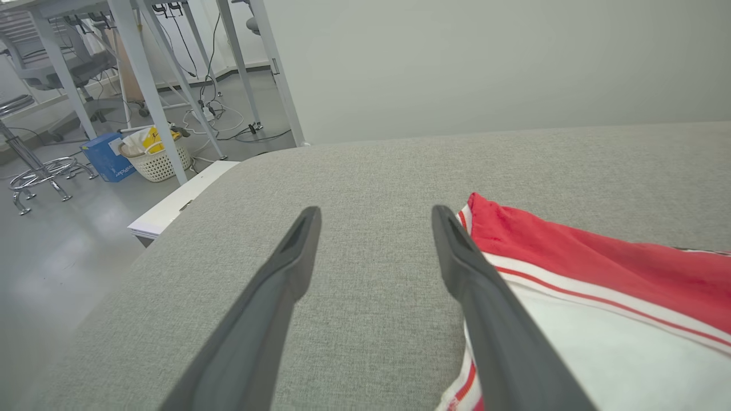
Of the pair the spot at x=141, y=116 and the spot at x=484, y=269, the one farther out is the spot at x=141, y=116.
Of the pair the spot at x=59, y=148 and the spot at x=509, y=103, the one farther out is the spot at x=59, y=148.
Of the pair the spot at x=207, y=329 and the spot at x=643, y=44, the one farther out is the spot at x=643, y=44.
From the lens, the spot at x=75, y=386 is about 0.20 m away.
